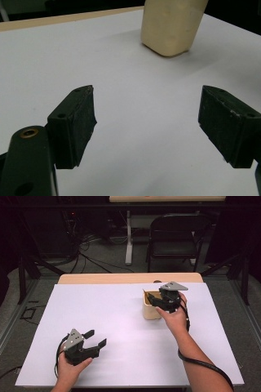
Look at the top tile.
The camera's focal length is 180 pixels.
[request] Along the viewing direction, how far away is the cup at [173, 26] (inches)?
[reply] roughly 10.7 in
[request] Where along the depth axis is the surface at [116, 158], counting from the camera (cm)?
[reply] roughly 16.6 cm
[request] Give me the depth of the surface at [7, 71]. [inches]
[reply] roughly 9.6 in
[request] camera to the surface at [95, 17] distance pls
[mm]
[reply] roughly 469 mm
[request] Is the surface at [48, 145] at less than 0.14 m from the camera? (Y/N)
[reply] Y
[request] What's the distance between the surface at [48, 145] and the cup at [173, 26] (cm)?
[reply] roughly 26.3 cm
